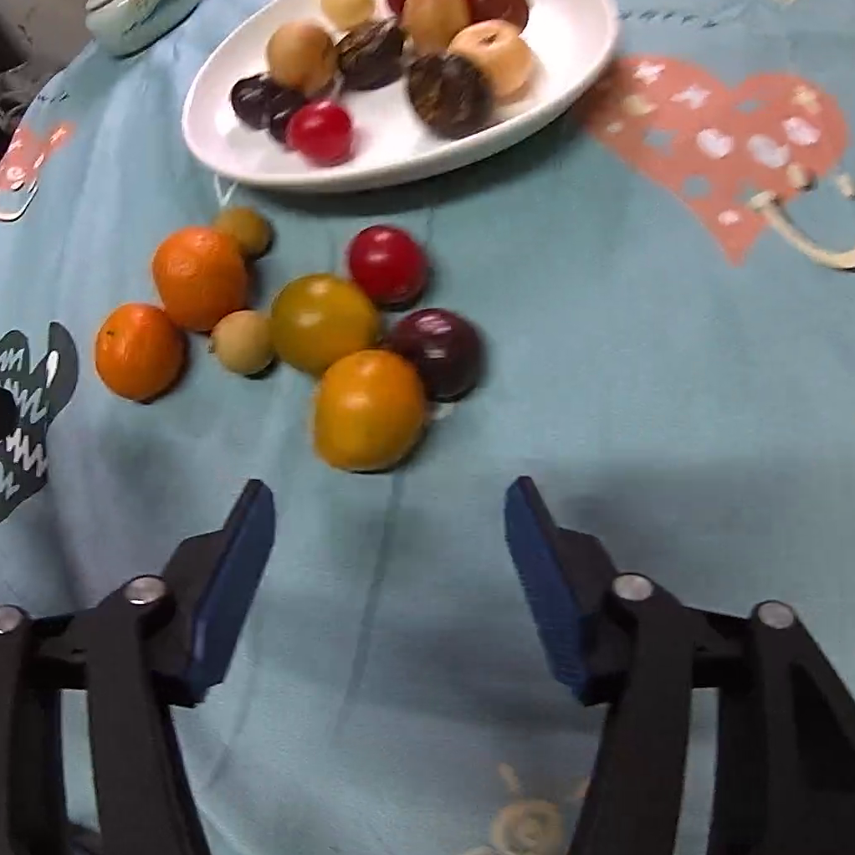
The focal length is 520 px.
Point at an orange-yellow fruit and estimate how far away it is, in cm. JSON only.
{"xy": [139, 346], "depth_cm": 20.3}
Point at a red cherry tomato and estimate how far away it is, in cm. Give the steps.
Location: (386, 259)
Edge pixels: (357, 234), (418, 294)
Size in the image = sqrt((418 - 357)^2 + (294 - 234)^2) = 86 px
Physical size ≈ 3.3 cm
Distance = focal length * physical size / size in the image = 520 * 3.3 / 86 = 20.0 cm
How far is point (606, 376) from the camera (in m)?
0.170
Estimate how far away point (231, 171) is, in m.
0.221
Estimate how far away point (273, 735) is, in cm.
14.3
